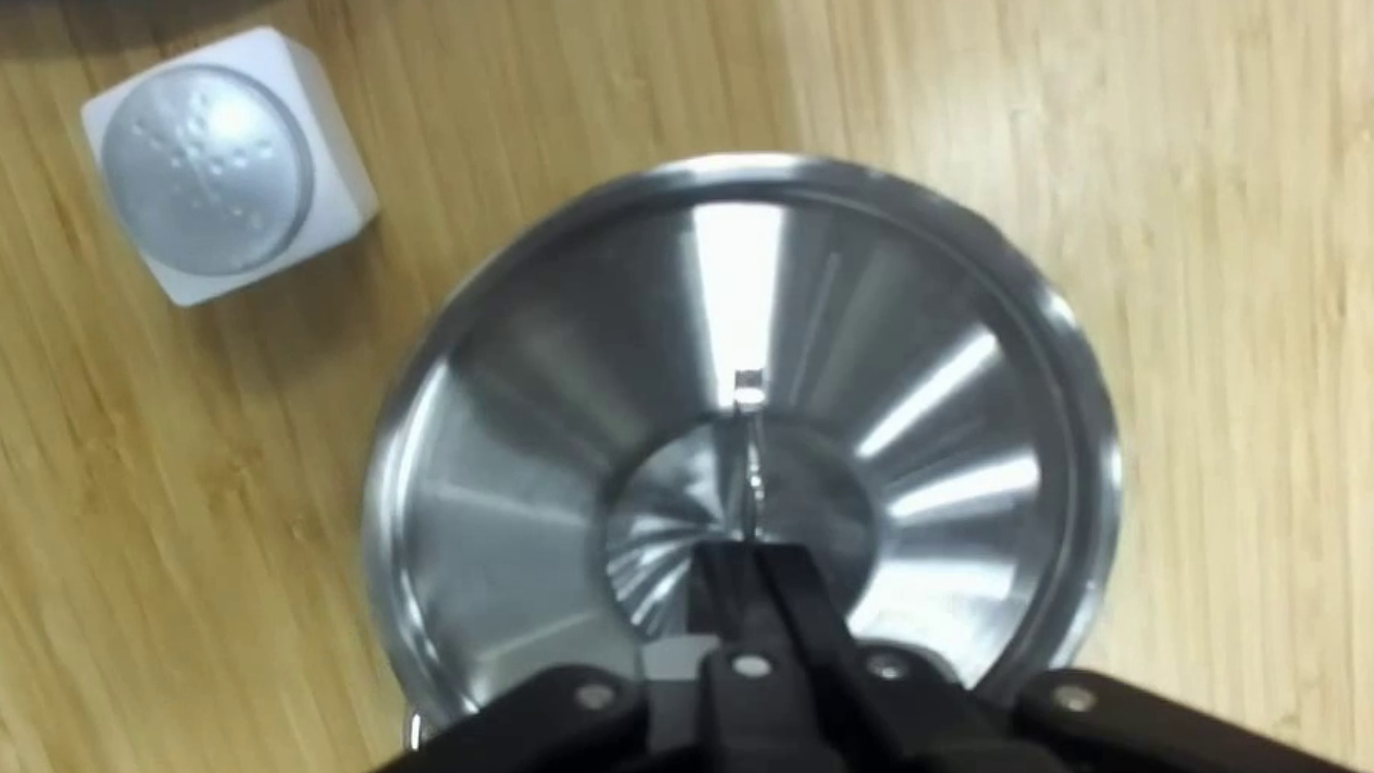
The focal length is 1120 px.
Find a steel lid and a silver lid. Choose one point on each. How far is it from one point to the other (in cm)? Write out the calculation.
Steel lid: at (781, 284), depth ~ 16.8 cm
Silver lid: at (209, 166), depth ~ 16.7 cm
Difference in the image plane ~ 8.7 cm
Depth difference = 16.8 - 16.7 = 0.1 cm
Straight-line distance = sqrt(difference in the image plane**2 + depth difference**2) = sqrt(8.7**2 + 0.1**2) = 8.7 cm
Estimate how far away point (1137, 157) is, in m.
0.235
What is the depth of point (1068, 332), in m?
0.168
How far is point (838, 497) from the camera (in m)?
0.177
